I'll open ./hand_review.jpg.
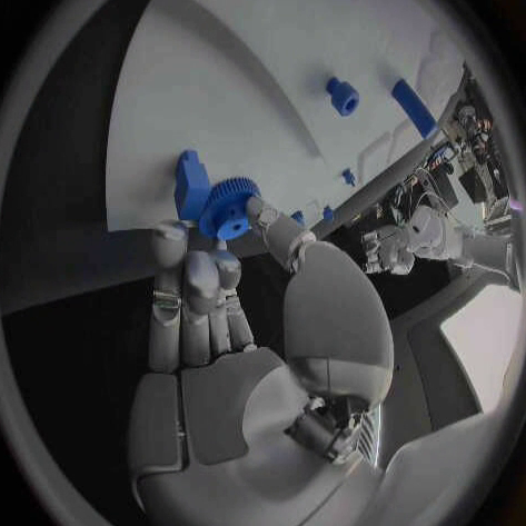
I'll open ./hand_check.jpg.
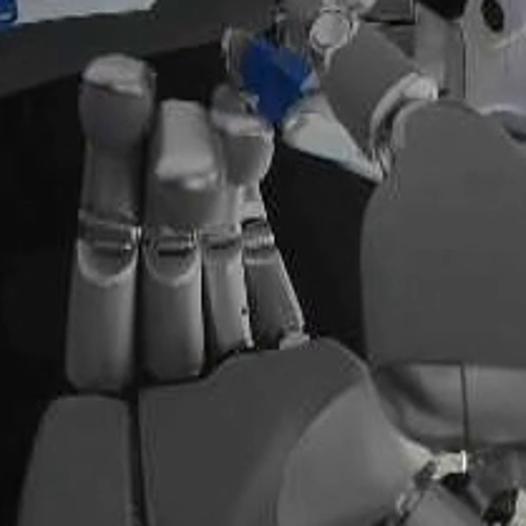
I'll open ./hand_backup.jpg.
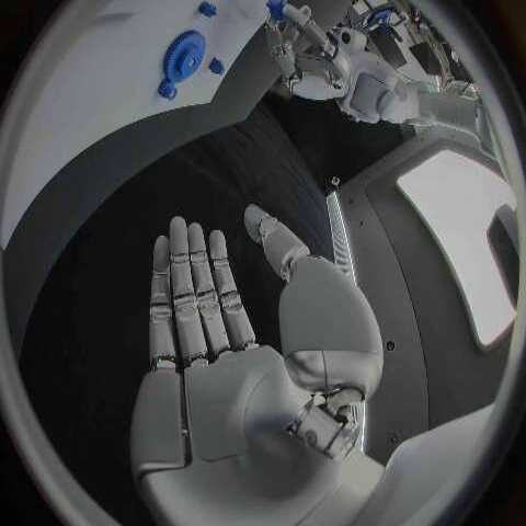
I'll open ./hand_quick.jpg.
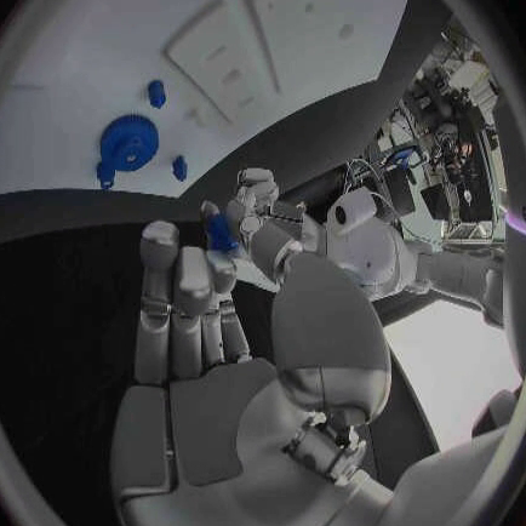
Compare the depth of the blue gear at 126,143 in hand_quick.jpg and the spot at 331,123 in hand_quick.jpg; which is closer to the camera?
The blue gear at 126,143 in hand_quick.jpg is the nearer one.
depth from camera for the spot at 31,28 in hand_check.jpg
Maybe 19.6 centimeters.
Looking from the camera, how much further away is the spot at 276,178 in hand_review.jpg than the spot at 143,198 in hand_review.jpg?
Just about 5.9 centimeters.
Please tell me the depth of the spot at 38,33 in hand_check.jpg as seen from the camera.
It's 20.8 centimeters away.
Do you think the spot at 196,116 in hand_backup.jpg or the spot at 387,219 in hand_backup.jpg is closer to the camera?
It looks like the spot at 196,116 in hand_backup.jpg is nearer.
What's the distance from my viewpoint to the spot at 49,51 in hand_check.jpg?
Somewhere near 24.3 centimeters.
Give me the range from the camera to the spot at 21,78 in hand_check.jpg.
25.4 centimeters or so.
